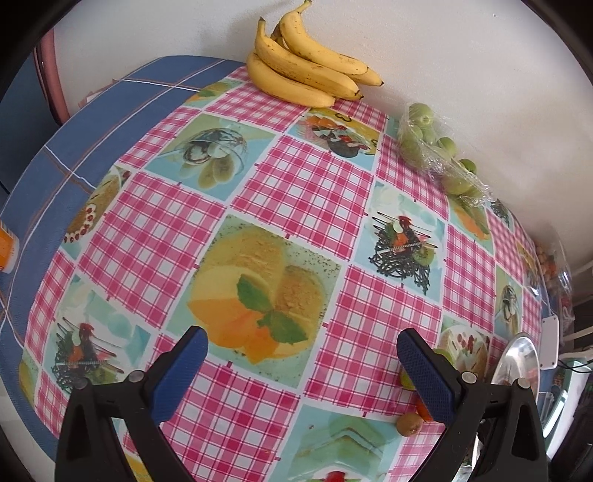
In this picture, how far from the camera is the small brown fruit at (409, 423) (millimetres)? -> 149 mm
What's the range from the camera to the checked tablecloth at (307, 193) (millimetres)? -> 230 mm
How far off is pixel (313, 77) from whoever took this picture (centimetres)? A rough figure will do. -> 25 cm
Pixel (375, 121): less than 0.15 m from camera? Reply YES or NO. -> NO
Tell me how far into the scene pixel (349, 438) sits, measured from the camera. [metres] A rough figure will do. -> 0.15 m
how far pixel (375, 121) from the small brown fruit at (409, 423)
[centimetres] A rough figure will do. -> 43 cm
